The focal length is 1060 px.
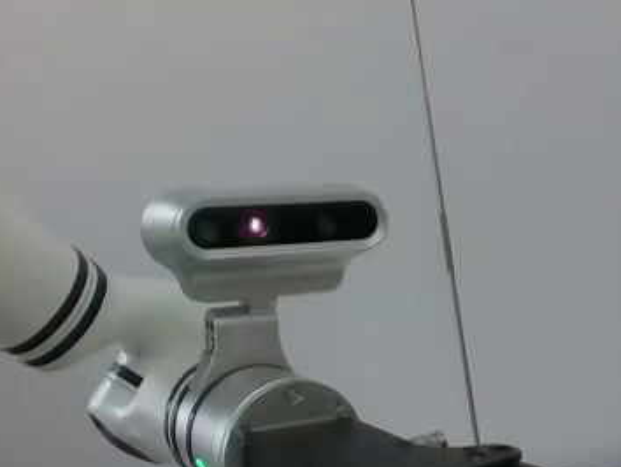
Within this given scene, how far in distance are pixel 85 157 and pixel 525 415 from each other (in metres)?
0.396

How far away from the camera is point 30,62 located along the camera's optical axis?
82.0 centimetres

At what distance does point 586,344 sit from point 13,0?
0.506m

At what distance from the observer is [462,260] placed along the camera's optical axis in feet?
2.699

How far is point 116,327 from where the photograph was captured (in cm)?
48.4

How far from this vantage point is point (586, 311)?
32.36 inches

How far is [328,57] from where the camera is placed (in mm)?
811

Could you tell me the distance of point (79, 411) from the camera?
2.746 ft

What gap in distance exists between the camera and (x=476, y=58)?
2.646ft

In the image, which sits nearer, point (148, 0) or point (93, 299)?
point (93, 299)

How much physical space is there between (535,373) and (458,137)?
0.642 ft

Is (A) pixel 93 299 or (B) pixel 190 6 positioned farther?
(B) pixel 190 6

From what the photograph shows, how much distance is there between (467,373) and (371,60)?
0.254 metres

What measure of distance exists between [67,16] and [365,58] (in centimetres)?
22.2

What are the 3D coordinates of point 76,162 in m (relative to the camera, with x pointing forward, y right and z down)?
(0.826, -0.176, -0.053)

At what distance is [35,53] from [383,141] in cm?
26.5

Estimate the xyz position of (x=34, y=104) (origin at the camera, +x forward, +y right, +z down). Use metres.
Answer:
(0.822, -0.205, -0.095)

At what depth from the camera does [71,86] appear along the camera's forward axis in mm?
821

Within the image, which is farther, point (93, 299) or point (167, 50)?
point (167, 50)

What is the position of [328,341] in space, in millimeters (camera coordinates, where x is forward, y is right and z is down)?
(834, 14, 85)

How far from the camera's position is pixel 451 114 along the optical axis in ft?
2.664
